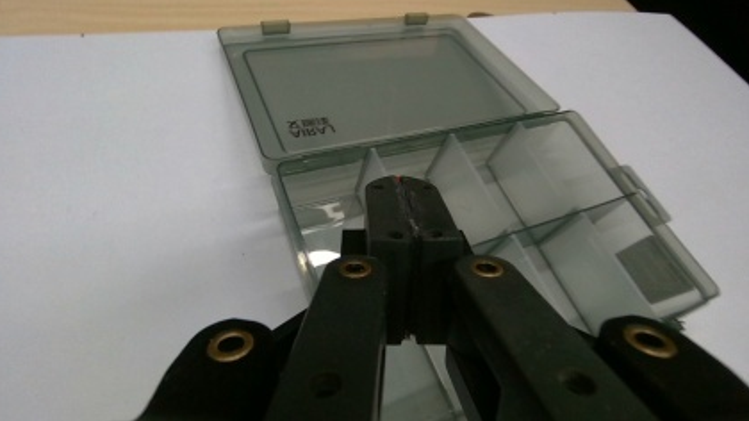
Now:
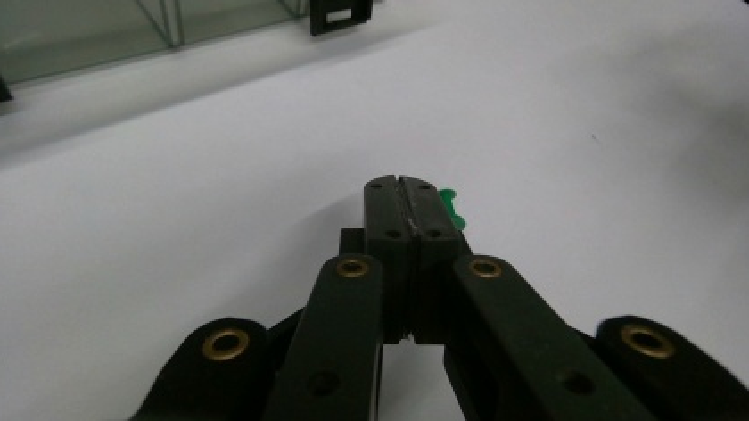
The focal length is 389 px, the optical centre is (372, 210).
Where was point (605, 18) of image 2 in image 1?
out of view
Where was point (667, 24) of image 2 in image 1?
out of view
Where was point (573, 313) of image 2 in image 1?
out of view
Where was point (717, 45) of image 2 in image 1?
out of view
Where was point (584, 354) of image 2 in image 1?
on the gripper
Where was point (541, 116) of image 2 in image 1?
out of view
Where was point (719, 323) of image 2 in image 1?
out of view
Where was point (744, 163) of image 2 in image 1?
out of view
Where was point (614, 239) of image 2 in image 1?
out of view
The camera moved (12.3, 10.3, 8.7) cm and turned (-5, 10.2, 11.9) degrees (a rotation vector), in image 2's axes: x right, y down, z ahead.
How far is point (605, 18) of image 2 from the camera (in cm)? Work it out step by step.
In image 1: out of view, so can't triangulate
Depth by eye ~ 23.1 cm
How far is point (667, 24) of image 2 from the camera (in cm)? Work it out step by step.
In image 1: out of view, so can't triangulate
Depth by eye ~ 25.4 cm
